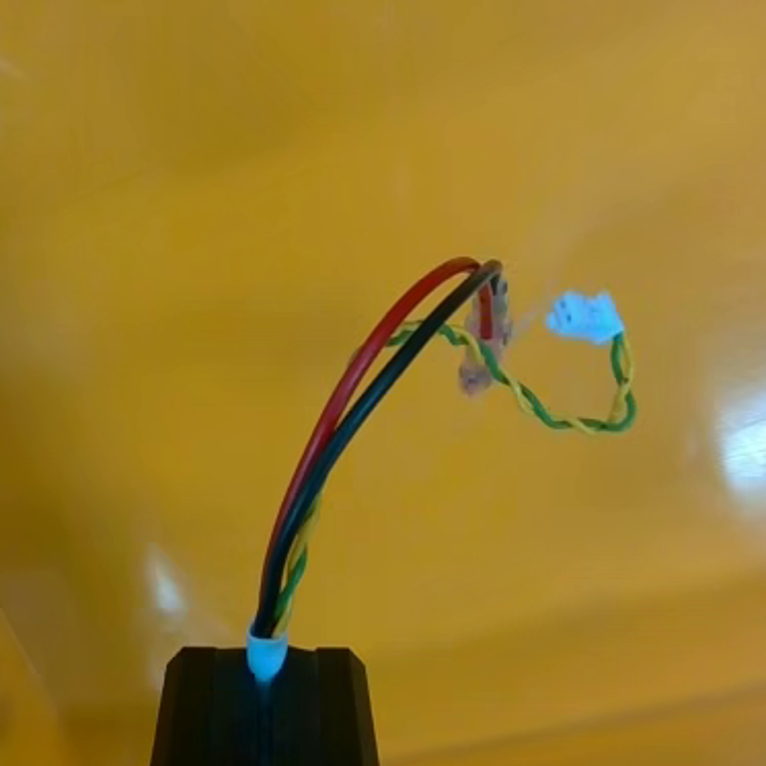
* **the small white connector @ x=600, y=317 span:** 0.017 metres.
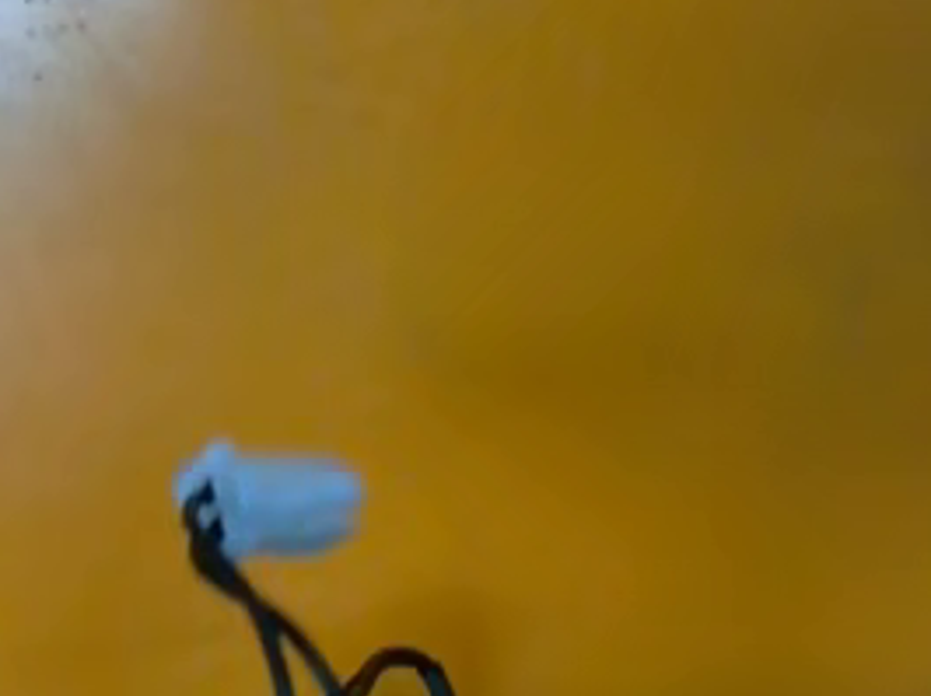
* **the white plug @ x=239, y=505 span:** 0.015 metres.
